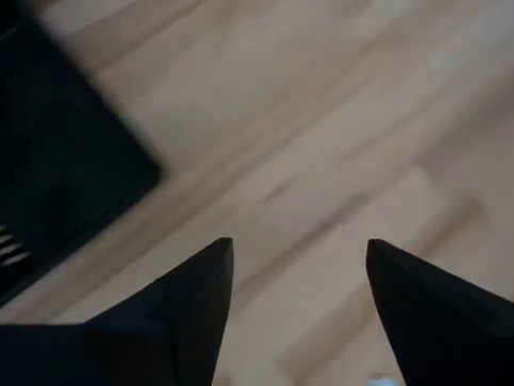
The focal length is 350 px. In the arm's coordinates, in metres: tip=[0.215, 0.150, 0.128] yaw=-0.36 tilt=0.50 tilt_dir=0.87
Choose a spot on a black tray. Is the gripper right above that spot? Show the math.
Black tray: pixel (27, 161)
Going straight down, the gripper lands at: (256, 246)
Offset right in the image ≈ -0.145 m
Offset up in the image ≈ 0.053 m
Image right, in the arm's axes = (cos(yaw), sin(yaw)) = (cos(-0.36), sin(-0.36)) = (0.936, -0.352)
Image up, in the arm's axes = (-sin(yaw), cos(yaw)) = (0.352, 0.936)
Move = offset right × image right + offset up × image up = -0.145 × (0.936, -0.352) + 0.053 × (0.352, 0.936) = (-0.117, 0.101) m
New position = tip + move = (0.215, 0.150) + (-0.117, 0.101) = (0.098, 0.251) m
Distance to move = √((-0.117)² + 0.101²) = 0.155 m
Lined up (within 0.02 m)? 0.155 ≥ 0.02, so no
